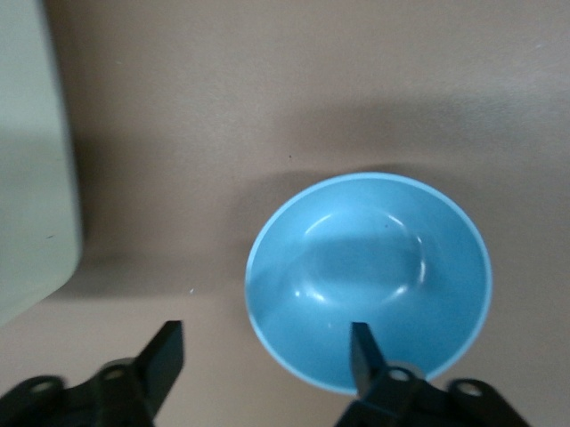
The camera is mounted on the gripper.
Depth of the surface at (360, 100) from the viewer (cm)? approx. 20.7 centimetres
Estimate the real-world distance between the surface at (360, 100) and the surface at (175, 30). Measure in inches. approx. 4.6 inches
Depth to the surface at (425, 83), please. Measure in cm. approx. 20.2 centimetres
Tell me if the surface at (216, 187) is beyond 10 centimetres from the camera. yep
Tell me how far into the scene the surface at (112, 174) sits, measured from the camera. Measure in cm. approx. 22.5 centimetres
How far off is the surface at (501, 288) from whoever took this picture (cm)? approx. 22.7 centimetres
